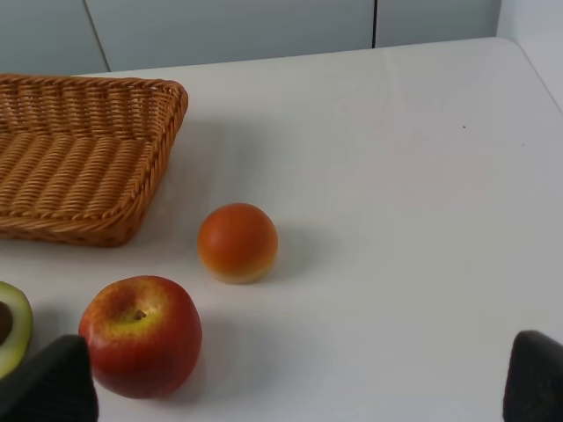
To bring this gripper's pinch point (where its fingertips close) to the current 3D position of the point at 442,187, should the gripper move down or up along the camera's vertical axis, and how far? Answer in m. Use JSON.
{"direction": "up", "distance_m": 0.056}

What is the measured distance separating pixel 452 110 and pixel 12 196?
17.92 inches

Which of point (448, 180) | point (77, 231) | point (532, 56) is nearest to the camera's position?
point (77, 231)

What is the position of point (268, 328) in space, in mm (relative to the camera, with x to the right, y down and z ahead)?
(-9, 89, 414)

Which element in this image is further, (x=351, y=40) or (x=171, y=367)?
(x=351, y=40)

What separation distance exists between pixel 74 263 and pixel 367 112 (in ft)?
1.110

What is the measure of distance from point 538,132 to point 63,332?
1.585 ft

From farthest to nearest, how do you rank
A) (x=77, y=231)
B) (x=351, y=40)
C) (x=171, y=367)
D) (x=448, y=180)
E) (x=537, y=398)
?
(x=351, y=40) → (x=448, y=180) → (x=77, y=231) → (x=171, y=367) → (x=537, y=398)

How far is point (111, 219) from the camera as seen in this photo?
0.411m

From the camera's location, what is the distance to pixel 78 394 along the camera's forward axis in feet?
0.362

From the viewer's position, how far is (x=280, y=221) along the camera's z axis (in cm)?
48.7

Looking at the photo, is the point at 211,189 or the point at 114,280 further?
the point at 211,189

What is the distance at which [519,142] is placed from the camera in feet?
1.750

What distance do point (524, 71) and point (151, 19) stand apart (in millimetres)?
493

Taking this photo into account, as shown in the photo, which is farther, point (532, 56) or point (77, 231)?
point (532, 56)

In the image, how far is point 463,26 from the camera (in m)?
0.734

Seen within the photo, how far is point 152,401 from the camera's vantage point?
15.01 inches

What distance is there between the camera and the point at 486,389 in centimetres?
37.0

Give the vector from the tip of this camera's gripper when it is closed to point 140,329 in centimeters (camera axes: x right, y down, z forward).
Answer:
(-9.3, 4.2, 21.8)

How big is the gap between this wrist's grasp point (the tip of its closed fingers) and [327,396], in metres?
0.274

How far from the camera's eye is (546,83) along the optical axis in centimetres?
59.3

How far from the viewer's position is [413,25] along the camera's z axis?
2.422 feet

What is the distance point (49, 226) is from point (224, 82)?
30.7cm

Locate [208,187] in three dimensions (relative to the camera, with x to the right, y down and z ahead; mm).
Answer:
(-71, -26, 523)

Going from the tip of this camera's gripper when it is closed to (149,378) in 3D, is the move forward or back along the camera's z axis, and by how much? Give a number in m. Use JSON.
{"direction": "forward", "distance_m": 0.219}

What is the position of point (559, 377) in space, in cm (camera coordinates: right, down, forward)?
(5.1, 3.0, 9.8)

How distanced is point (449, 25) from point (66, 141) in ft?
1.709
